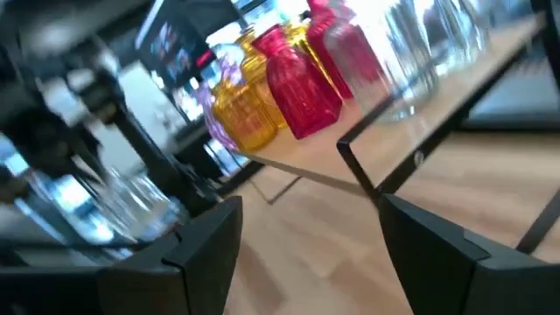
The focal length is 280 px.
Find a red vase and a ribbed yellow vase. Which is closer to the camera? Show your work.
Red vase: at (308, 100), depth ≈ 28.8 cm
Ribbed yellow vase: at (294, 27), depth ≈ 38.0 cm
Compare the depths: 28.8 < 38.0
Closer: red vase
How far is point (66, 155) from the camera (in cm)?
35.7
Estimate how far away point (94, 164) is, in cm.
36.3
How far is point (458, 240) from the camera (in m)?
0.07
